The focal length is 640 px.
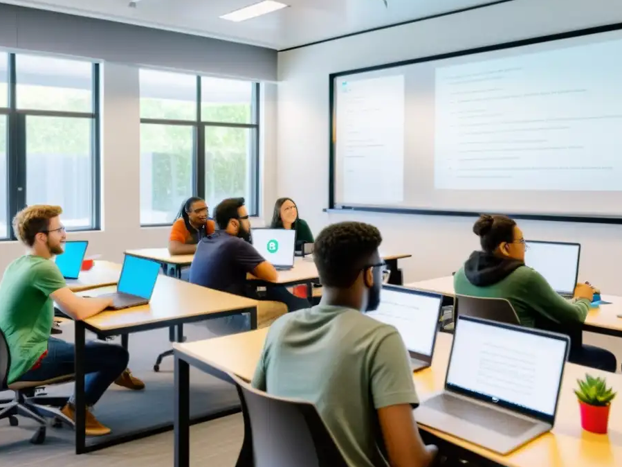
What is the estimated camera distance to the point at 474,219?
5950mm

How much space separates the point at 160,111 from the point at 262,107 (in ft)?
4.50

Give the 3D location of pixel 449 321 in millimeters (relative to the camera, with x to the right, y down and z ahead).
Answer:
(819, 518, 3777)

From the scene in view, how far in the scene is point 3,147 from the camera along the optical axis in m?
6.40

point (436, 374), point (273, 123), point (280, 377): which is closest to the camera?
point (280, 377)

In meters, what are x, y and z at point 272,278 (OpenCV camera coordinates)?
(-0.25, 0.28, 4.09)

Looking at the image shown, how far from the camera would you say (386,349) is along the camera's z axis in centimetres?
148

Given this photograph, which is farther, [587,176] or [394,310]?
[587,176]

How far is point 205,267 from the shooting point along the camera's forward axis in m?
4.12

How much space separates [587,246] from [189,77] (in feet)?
15.8

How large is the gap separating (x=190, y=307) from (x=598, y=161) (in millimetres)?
3520

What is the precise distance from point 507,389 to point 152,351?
3.68 m

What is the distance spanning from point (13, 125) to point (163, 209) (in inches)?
71.8

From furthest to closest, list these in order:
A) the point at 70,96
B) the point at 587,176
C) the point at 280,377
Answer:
1. the point at 70,96
2. the point at 587,176
3. the point at 280,377

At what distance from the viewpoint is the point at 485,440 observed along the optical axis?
1.57 metres

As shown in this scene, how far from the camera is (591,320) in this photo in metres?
3.11

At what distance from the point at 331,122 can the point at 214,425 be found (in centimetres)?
457

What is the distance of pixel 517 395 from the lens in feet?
5.64

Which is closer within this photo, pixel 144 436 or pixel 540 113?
pixel 144 436

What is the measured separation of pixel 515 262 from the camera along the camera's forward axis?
286cm

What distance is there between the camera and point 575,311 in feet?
9.38

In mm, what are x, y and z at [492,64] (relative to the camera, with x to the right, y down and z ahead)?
(1630, -1515, 5728)

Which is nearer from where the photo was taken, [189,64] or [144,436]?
[144,436]
